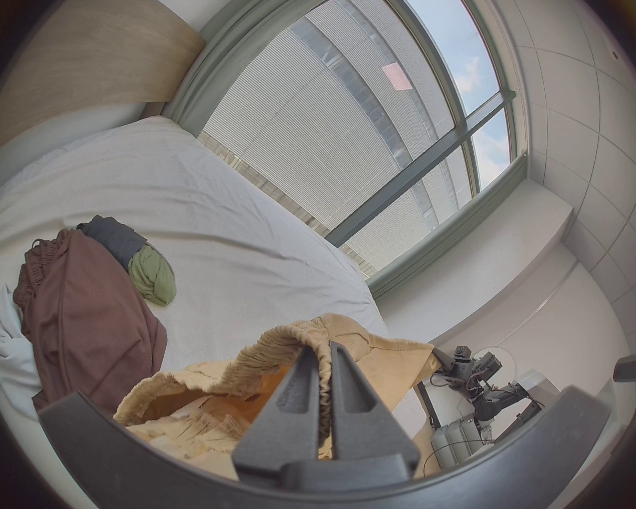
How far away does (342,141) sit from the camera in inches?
44.52

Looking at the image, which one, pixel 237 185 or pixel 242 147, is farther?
pixel 242 147

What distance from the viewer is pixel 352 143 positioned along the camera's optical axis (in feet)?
3.804

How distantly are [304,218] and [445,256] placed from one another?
5.632 feet

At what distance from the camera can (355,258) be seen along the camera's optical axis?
5.925 feet

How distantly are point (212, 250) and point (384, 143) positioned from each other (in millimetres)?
1380

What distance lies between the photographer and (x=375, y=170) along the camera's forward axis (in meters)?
1.337

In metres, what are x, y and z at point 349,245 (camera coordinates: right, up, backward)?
(0.293, 0.081, -1.666)

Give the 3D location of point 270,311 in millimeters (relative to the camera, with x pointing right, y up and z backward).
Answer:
(-148, -181, -542)

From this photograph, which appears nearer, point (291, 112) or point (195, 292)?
point (195, 292)

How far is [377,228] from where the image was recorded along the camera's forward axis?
1611 millimetres

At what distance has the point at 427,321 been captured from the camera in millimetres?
1730

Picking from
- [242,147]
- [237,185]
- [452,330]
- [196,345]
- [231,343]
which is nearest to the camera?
[196,345]

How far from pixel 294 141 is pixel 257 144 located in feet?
0.803

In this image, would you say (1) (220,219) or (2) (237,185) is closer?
(1) (220,219)

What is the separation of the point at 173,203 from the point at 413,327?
89.52 inches

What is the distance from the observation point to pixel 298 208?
1413mm

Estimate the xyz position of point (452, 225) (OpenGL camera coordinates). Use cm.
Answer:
(142.0, 30.4, -159.9)

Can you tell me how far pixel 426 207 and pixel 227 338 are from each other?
6.188 ft

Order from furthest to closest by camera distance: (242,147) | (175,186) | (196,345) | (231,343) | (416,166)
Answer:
(416,166)
(242,147)
(175,186)
(231,343)
(196,345)

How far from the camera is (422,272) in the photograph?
77.84 inches

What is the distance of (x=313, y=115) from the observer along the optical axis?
0.978m

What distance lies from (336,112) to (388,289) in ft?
6.165
